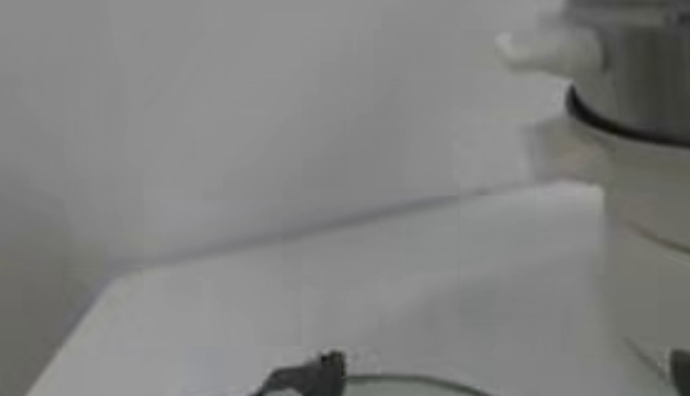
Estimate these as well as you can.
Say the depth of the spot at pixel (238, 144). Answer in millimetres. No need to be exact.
768 mm
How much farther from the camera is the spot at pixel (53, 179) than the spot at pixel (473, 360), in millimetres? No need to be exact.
282 mm
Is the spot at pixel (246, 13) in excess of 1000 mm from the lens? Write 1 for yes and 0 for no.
0
